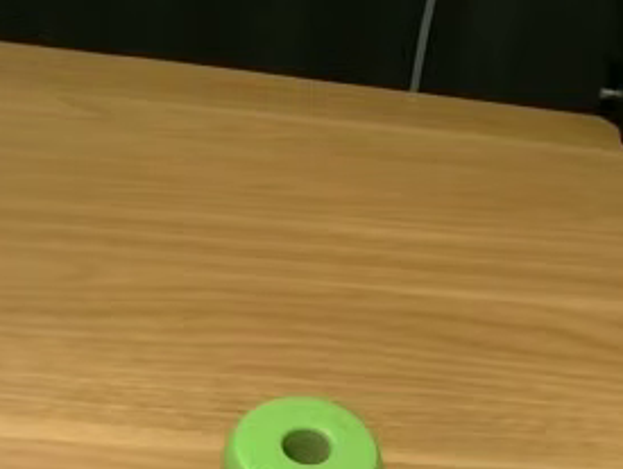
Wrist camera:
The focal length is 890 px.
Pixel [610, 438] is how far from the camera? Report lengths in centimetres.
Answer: Approximately 34.0 centimetres.
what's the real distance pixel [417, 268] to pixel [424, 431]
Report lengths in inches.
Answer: About 4.5 inches, straight-line.
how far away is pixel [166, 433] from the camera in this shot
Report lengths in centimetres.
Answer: Its depth is about 31.2 centimetres.
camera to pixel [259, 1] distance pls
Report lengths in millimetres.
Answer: Roughly 643 millimetres from the viewpoint.
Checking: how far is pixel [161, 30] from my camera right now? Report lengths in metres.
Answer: Approximately 0.651 metres.
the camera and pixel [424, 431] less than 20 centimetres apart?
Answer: No.
